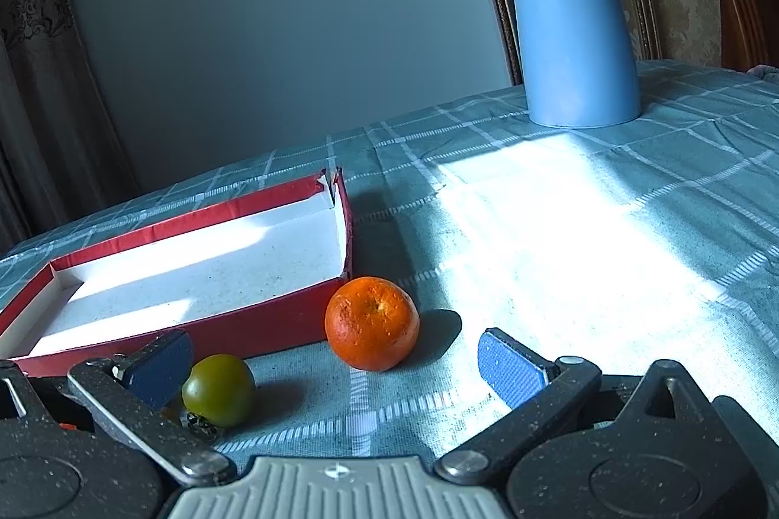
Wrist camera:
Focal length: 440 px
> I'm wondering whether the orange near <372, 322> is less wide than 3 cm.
No
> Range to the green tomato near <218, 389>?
18.5 cm
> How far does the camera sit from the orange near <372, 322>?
19.3 cm
